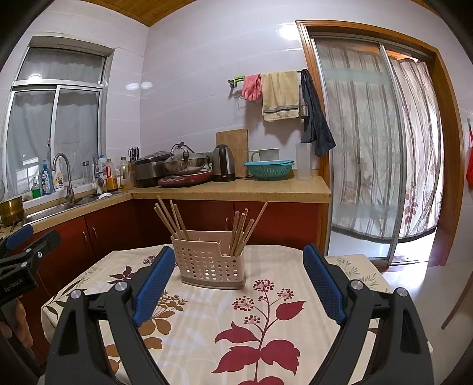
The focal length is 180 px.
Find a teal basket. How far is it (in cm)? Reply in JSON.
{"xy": [266, 171], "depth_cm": 102.2}
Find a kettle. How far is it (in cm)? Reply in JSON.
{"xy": [222, 162], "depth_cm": 108.2}
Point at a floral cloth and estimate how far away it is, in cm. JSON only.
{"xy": [270, 332], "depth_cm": 29.4}
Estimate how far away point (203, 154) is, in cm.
131.1
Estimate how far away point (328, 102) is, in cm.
117.0
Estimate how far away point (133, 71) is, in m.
1.398
